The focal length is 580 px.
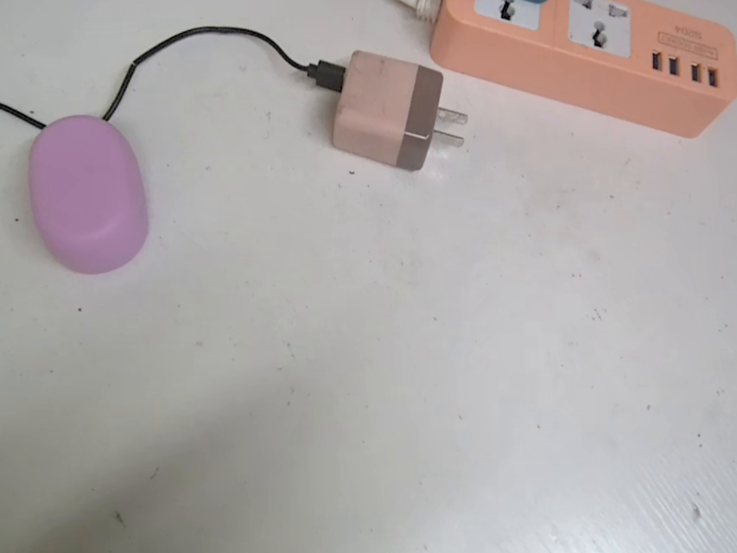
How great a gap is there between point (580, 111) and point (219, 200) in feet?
0.637

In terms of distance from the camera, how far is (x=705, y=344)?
272mm

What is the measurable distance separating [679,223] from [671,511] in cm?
13.5

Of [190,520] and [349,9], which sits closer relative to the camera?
[190,520]

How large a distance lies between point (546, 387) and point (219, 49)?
8.59 inches

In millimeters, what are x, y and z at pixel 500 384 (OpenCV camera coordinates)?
(58, 44, 251)

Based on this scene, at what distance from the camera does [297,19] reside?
0.304 meters

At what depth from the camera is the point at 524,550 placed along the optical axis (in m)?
0.227

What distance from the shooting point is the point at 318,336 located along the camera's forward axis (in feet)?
0.809

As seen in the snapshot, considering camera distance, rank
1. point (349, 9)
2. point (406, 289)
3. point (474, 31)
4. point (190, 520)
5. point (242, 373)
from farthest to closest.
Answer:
point (349, 9)
point (474, 31)
point (406, 289)
point (242, 373)
point (190, 520)

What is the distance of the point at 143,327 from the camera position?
0.238 m

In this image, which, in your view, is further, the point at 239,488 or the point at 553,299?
the point at 553,299

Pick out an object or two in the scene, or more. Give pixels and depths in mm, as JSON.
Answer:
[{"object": "purple earbud case", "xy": [88, 193], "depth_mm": 226}]

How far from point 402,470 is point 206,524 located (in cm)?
7.6

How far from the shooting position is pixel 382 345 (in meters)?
0.249

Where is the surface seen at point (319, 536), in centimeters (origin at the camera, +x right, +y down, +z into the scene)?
(-1.8, 9.2, 21.9)

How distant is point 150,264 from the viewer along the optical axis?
0.247 metres

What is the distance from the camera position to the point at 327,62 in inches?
10.87
